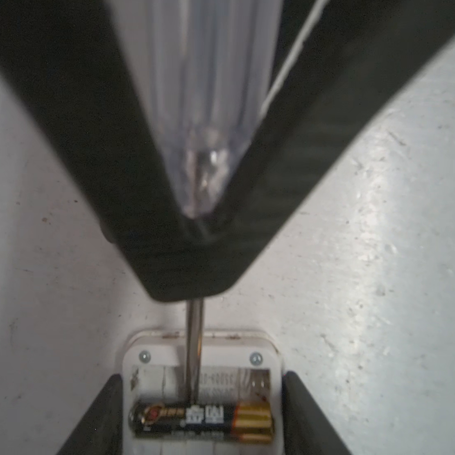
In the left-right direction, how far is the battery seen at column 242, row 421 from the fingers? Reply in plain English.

The lateral offset of the battery seen at column 242, row 421 from the gripper fingertips is 1.7cm right.

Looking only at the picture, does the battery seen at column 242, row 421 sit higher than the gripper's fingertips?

No.

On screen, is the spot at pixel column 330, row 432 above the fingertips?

No.

